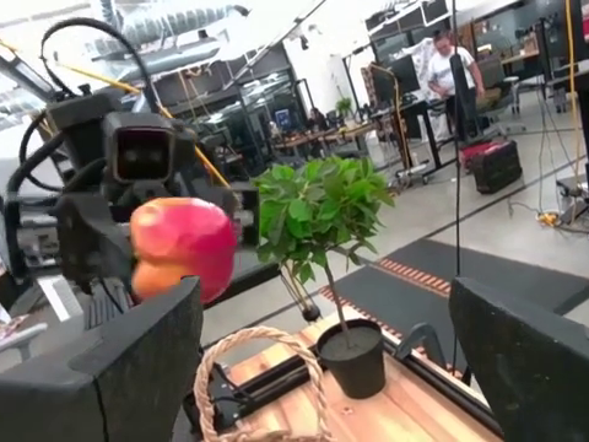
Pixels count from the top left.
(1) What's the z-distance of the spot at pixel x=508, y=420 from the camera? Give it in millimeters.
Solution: 83
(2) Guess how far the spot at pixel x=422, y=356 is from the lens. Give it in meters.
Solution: 0.727
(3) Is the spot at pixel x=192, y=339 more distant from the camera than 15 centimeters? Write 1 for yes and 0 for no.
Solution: 0
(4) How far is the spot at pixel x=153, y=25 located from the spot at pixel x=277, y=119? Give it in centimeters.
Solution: 192.9
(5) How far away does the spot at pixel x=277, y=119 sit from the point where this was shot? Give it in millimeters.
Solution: 5608
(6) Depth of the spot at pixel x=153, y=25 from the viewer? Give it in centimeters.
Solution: 461.5
